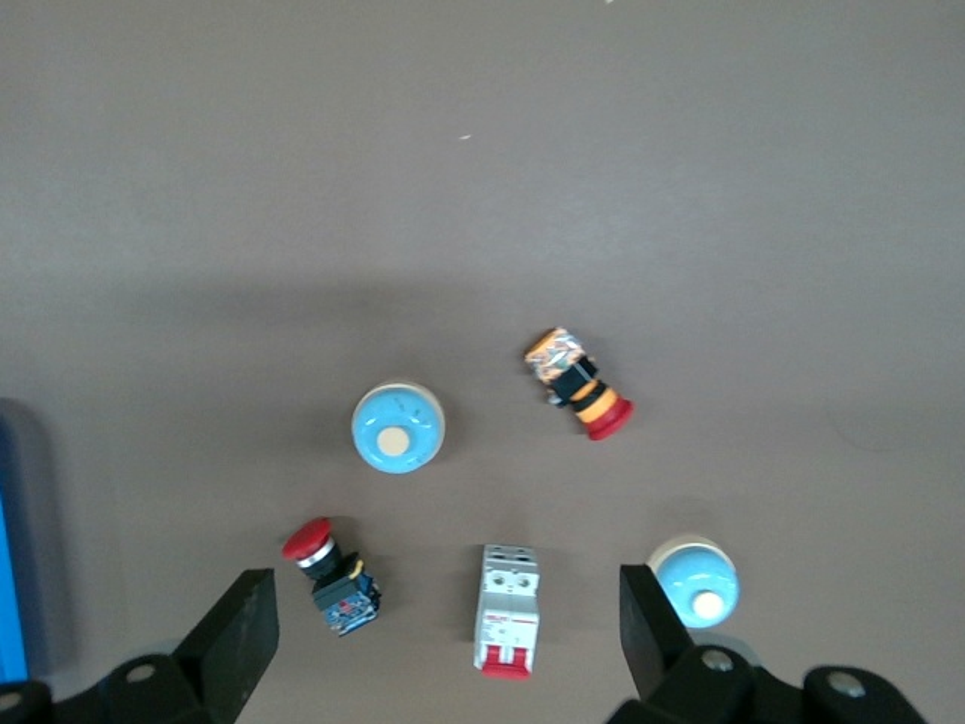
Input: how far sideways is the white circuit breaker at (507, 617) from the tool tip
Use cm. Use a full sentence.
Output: The left-right offset of the white circuit breaker at (507, 617) with respect to the end effector is 2.7 cm to the right.
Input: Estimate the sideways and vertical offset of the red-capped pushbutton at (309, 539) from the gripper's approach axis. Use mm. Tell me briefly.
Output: Shift 110 mm to the left and 89 mm down.
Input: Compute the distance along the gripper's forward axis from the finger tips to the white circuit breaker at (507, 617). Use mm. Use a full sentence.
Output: Counting only the direction the gripper points, the white circuit breaker at (507, 617) is ahead of the jaw tips by 200 mm.
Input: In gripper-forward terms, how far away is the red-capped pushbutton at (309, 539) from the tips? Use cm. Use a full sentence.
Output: Moving straight along its axis, the tool tip reaches the level of the red-capped pushbutton at (309, 539) after 23.3 cm.
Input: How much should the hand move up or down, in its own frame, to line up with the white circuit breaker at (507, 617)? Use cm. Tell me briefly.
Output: You'd move 12.9 cm down.
